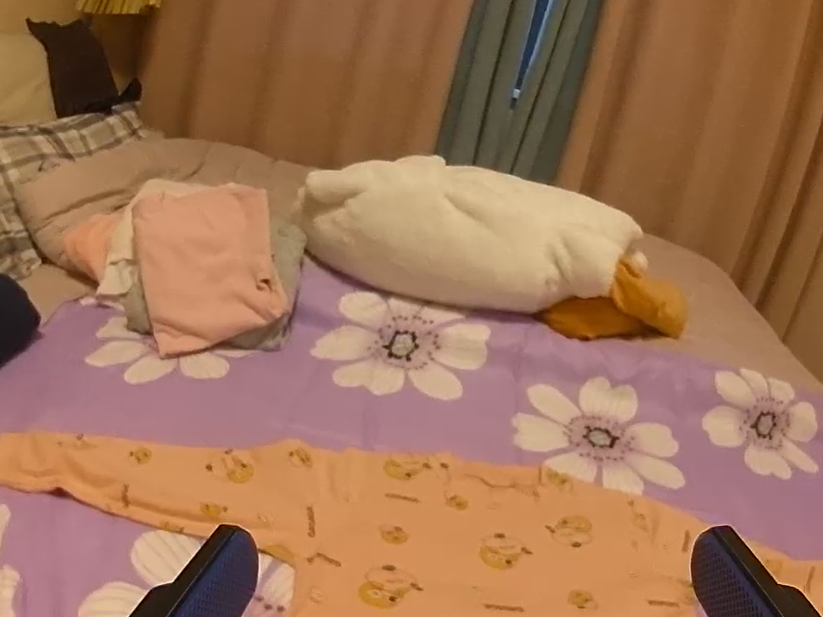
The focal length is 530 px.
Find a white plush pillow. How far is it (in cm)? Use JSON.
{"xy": [425, 228], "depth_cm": 69.6}
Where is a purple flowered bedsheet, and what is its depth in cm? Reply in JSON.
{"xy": [533, 385], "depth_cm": 73.0}
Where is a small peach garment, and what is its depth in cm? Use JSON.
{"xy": [204, 248], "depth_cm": 62.6}
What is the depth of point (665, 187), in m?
1.395
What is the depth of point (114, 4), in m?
0.949
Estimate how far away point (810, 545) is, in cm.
53.7
